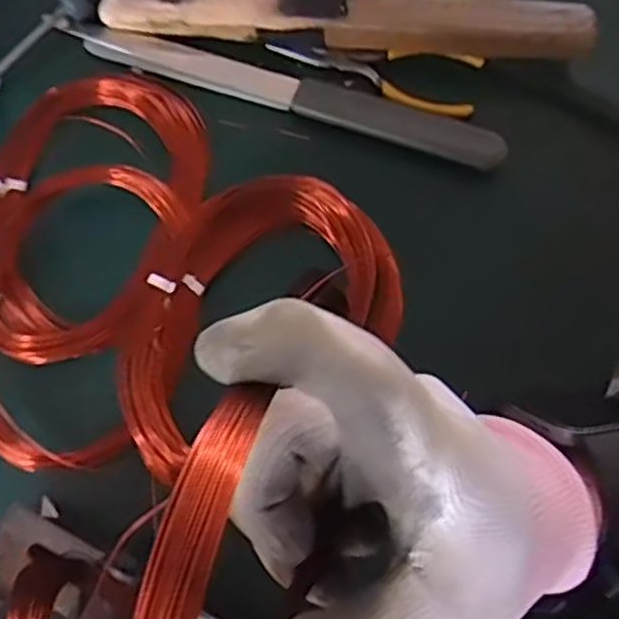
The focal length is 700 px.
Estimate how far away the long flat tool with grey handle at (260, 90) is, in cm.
40.0
